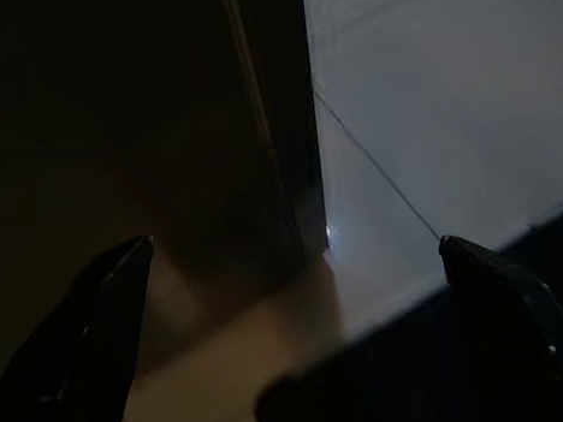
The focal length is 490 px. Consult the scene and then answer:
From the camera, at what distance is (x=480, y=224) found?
776mm

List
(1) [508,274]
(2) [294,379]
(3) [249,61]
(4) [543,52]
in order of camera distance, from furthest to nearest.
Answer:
(4) [543,52]
(2) [294,379]
(3) [249,61]
(1) [508,274]

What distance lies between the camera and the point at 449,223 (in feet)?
2.571

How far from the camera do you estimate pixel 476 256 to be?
0.089 meters

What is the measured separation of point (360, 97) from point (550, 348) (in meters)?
0.884

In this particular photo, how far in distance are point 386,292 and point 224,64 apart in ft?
1.720

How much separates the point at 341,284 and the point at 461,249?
677 millimetres

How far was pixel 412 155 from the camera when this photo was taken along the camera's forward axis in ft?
2.800

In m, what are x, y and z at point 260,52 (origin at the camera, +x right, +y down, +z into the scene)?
(-0.014, -0.102, 0.314)

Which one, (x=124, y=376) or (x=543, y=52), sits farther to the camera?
(x=543, y=52)

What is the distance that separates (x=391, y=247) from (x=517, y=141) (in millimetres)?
296

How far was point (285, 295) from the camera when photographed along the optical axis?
765mm

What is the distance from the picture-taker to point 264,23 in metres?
0.296

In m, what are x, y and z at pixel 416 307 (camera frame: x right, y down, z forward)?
(0.197, 0.140, 0.722)

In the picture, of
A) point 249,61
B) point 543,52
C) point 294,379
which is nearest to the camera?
point 249,61

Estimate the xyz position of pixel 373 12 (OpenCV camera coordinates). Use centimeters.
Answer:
(19.3, -41.7, 103.1)

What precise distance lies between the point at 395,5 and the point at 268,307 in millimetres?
692

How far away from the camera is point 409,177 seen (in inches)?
32.84

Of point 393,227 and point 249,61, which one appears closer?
point 249,61

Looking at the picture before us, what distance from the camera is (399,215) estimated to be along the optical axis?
801 millimetres

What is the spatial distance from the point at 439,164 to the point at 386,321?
0.293 m

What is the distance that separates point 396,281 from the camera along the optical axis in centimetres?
74.8

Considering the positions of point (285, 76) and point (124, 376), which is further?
point (285, 76)
